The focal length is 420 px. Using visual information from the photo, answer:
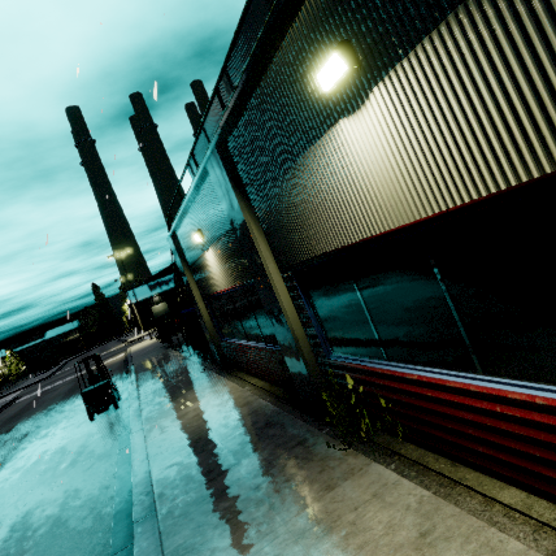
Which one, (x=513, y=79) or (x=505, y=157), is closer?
(x=513, y=79)

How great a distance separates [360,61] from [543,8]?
159 centimetres

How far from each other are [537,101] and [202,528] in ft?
18.2

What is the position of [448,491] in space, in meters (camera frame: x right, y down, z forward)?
(1.69, 2.09, 4.41)

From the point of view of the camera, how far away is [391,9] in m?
3.01

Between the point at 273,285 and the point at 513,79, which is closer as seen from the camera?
the point at 513,79

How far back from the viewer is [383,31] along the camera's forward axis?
3162mm

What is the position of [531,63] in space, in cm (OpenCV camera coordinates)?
(149, -127, 235)

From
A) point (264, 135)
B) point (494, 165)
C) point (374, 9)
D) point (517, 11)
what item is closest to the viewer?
point (517, 11)

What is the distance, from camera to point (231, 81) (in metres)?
24.4

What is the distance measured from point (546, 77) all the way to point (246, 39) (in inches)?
873

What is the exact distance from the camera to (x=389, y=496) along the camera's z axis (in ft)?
14.7

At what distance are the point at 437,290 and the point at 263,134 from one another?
3222mm

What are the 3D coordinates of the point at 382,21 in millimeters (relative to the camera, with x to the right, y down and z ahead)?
(831, -2054, 3131)

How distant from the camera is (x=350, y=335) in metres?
6.05

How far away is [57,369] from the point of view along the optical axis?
70.9 m

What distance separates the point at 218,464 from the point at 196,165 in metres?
6.47

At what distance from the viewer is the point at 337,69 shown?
11.8 ft

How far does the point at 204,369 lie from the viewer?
48.9ft

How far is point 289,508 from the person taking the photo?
4984 mm

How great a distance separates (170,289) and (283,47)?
71619mm

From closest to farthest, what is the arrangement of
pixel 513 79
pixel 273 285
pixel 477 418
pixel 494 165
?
pixel 513 79 → pixel 494 165 → pixel 477 418 → pixel 273 285

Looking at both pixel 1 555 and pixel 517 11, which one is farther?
pixel 1 555
